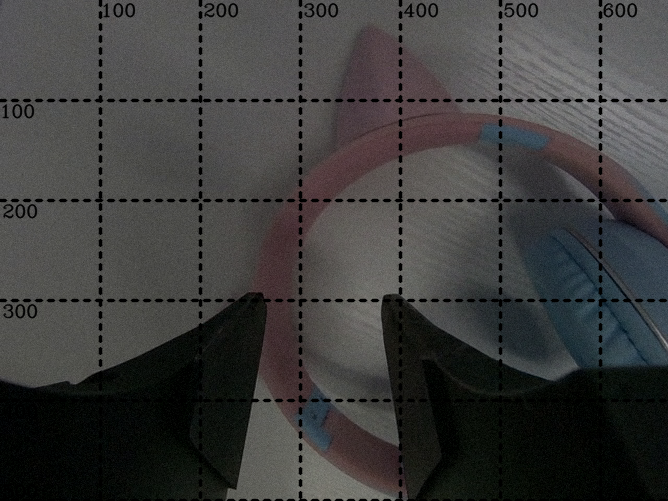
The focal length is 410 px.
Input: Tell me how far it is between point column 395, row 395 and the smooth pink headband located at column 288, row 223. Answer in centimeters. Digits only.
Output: 8.6
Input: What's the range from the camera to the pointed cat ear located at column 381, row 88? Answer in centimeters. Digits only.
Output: 17.0
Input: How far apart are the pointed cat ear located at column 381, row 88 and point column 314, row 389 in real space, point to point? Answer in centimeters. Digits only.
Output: 14.7
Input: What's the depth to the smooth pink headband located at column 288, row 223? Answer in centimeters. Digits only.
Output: 17.7
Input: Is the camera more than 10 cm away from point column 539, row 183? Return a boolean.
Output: True
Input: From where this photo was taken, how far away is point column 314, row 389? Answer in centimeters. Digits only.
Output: 20.8
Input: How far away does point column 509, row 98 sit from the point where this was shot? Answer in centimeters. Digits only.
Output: 16.8
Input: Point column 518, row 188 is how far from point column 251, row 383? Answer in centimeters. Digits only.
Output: 13.8
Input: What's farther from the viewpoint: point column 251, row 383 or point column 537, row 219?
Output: point column 537, row 219
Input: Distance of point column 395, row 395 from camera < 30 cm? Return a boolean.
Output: True
